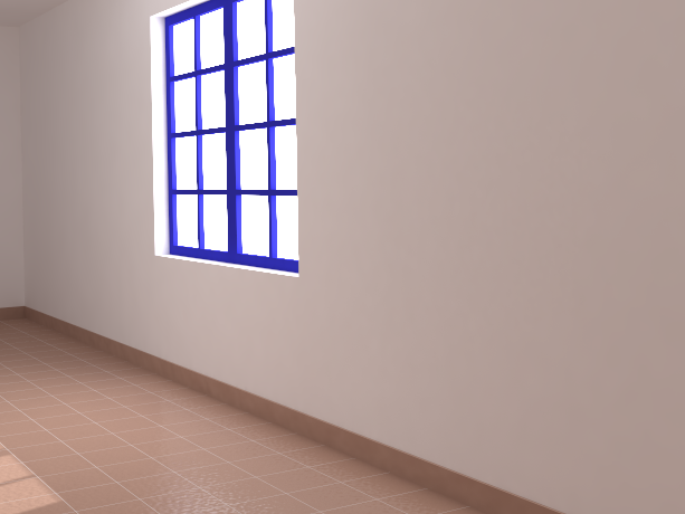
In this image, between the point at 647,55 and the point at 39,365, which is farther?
the point at 39,365

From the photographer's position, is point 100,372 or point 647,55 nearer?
point 647,55

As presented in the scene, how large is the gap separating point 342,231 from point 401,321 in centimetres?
52

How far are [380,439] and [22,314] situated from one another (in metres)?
5.33

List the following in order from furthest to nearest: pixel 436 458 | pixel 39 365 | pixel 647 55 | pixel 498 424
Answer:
pixel 39 365, pixel 436 458, pixel 498 424, pixel 647 55

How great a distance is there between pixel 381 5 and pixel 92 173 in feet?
11.8

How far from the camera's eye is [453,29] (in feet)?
11.4

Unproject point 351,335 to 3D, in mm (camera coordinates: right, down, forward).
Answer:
(36, 324, 4143)

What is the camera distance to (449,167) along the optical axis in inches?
139

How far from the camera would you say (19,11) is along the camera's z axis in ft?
24.7

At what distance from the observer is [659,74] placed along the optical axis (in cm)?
275

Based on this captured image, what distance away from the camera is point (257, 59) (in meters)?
4.91

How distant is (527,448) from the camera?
329 centimetres

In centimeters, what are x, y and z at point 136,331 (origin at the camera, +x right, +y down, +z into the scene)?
(-130, 47, 624)

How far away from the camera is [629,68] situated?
283 centimetres

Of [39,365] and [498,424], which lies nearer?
[498,424]

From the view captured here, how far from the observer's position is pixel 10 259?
8.39m

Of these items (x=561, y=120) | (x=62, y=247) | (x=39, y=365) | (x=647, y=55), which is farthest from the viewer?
(x=62, y=247)

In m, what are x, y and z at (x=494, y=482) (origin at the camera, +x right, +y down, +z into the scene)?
(0.51, 0.76, 3.45)

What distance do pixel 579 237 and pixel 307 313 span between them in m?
1.68

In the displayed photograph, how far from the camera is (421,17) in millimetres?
3614

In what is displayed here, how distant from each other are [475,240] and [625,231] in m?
0.66

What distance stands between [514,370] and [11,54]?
6.36 m
